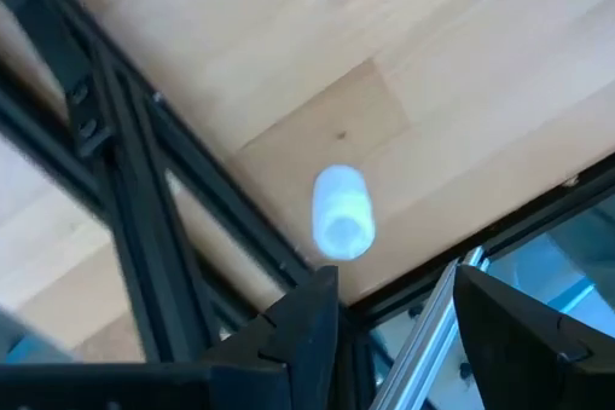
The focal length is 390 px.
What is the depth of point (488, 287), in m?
0.09
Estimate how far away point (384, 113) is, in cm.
23.9
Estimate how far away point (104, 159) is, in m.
0.17
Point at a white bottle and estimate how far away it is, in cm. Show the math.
Position in the image: (343, 212)
Endpoints: (312, 212), (372, 212)
Span in pixels = 372 - 312 = 60 px
Real span ≈ 3.2 cm
Depth = focal length · real span / span in pixels = 390 · 3.2 / 60 = 20.8 cm
